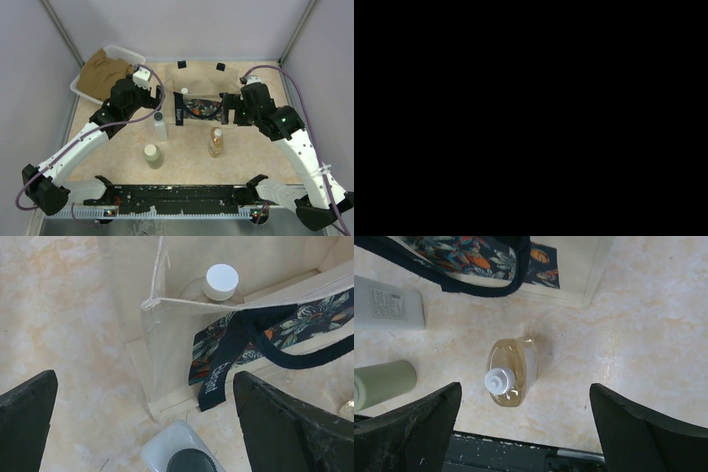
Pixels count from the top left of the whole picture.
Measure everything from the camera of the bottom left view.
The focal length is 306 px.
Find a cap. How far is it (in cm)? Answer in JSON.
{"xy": [221, 280], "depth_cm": 27.8}
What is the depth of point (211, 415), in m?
0.397
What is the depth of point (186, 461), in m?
0.215
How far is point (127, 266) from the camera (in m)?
0.284
